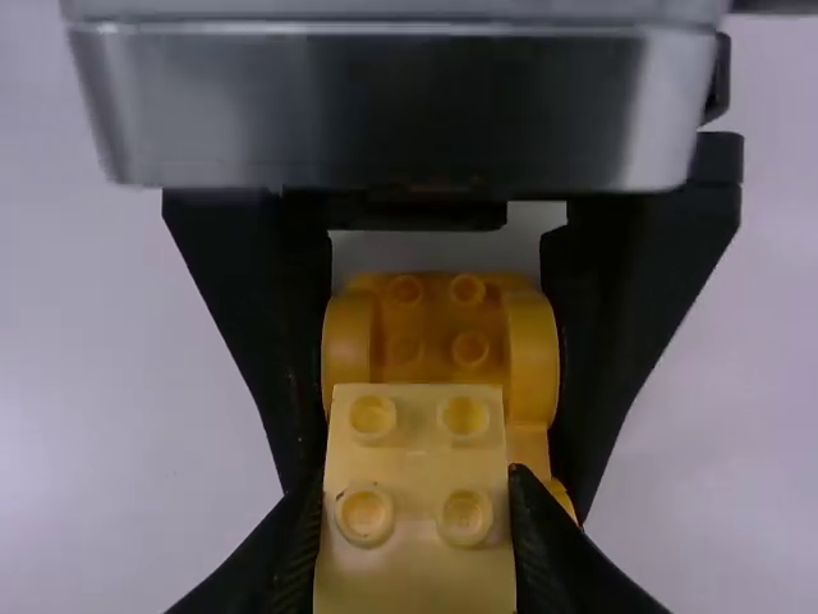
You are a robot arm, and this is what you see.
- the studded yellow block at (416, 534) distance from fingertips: 13 mm.
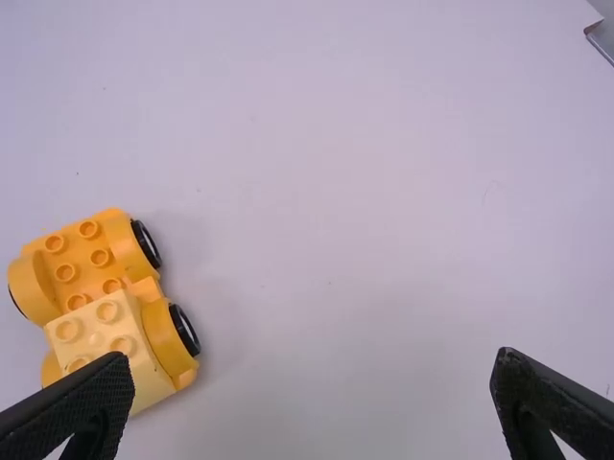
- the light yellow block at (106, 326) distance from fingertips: 99 mm.
